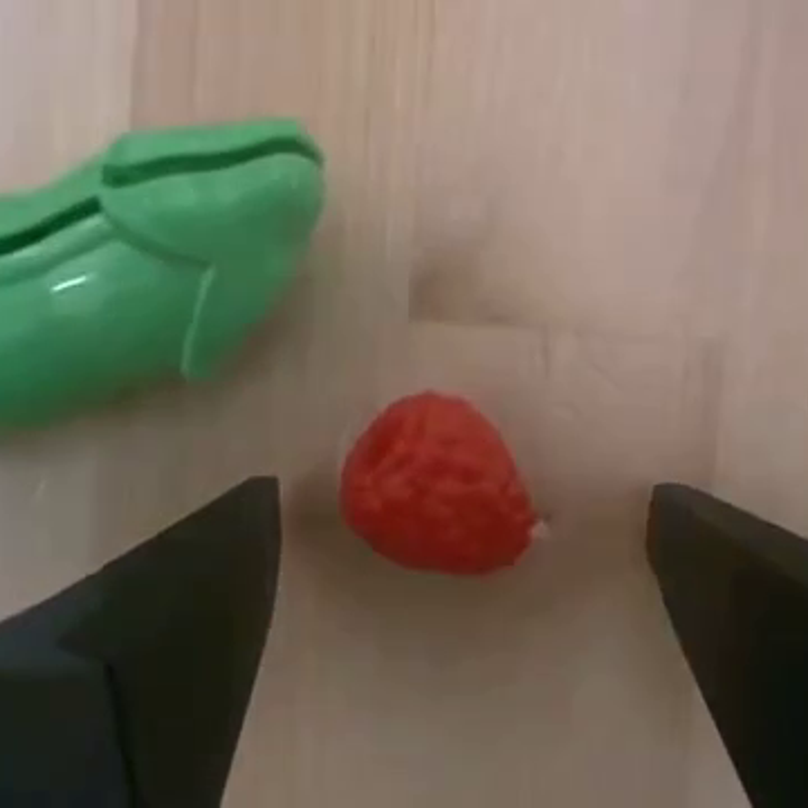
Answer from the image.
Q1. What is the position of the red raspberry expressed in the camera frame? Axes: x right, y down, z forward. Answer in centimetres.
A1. (0.4, 1.4, 9.4)

